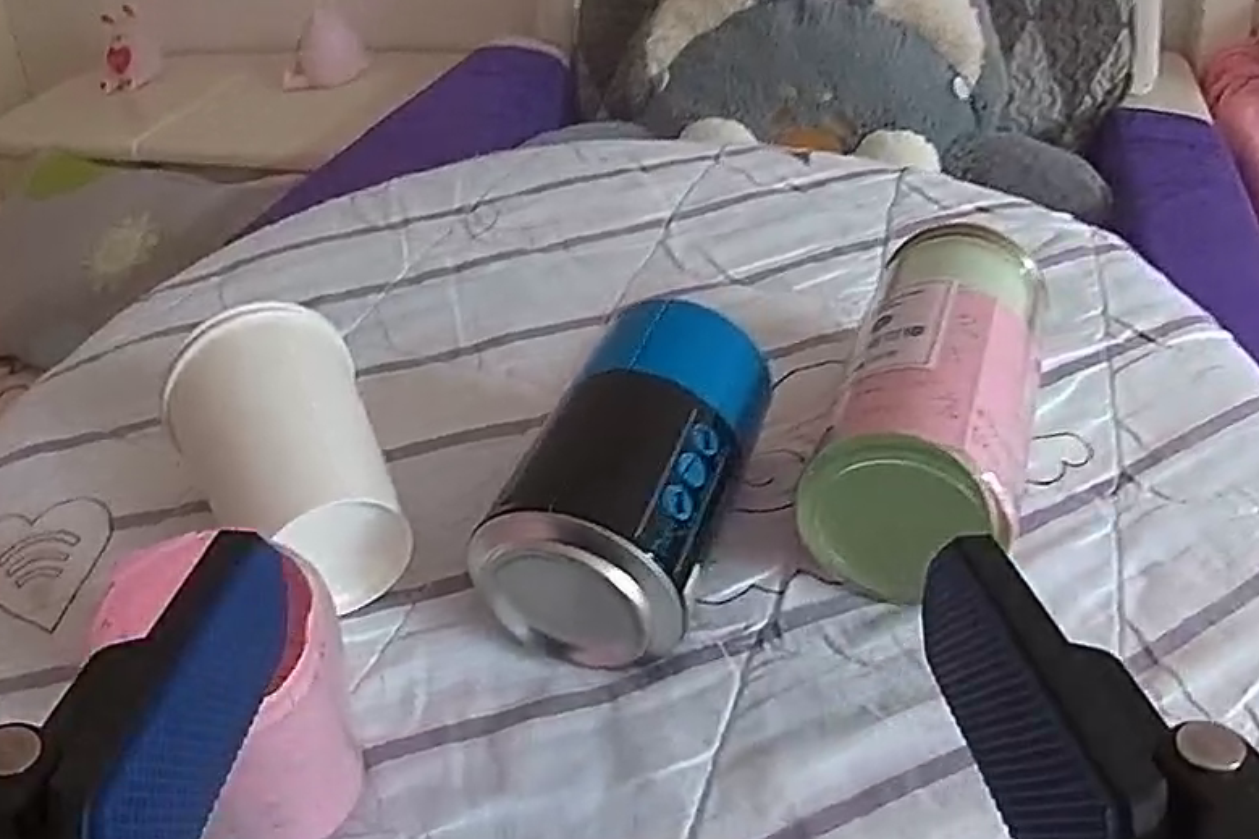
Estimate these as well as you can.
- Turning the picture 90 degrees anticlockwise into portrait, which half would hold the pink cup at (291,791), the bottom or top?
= bottom
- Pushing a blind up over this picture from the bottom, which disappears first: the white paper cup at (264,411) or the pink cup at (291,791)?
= the pink cup
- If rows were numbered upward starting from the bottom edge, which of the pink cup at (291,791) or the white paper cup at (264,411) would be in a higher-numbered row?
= the white paper cup
